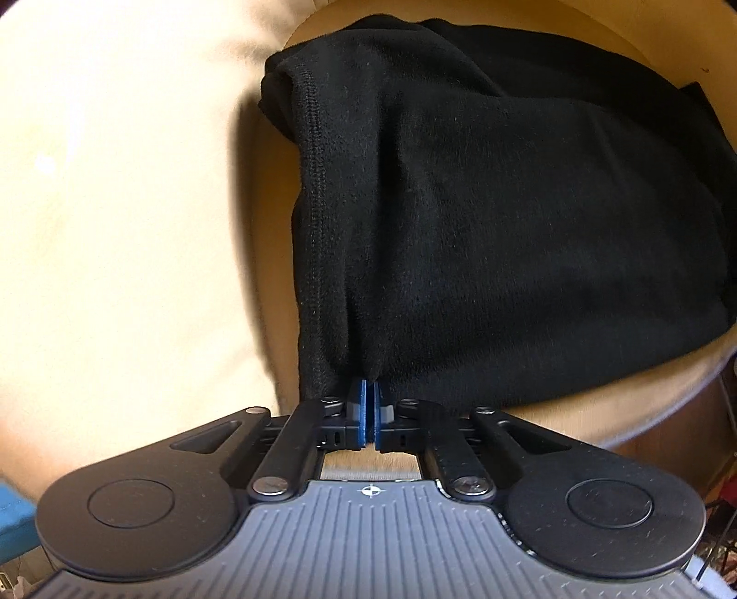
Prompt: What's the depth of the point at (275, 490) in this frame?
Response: 5.8 cm

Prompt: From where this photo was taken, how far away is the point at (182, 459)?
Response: 6.4 cm

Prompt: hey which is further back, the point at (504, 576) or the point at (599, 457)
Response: the point at (599, 457)

